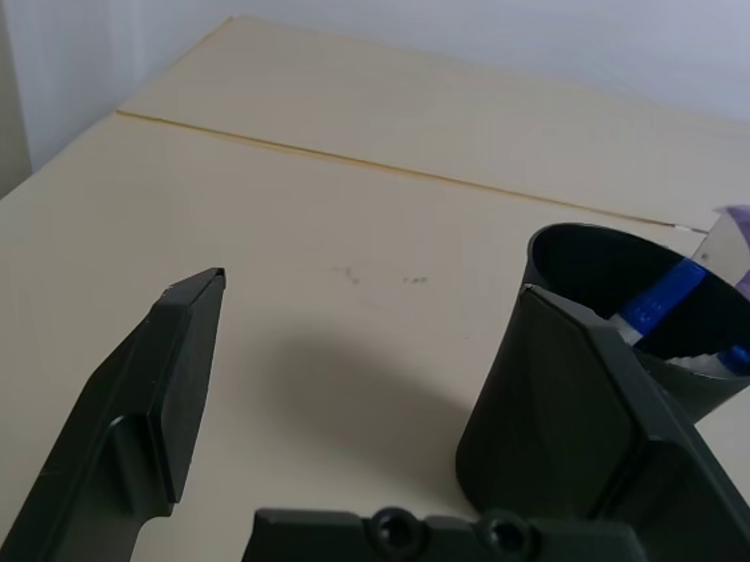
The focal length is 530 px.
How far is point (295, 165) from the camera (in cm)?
47.1
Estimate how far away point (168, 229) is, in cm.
36.5
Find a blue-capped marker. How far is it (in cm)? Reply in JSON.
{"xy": [661, 301], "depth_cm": 19.6}
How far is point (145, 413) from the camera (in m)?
0.082
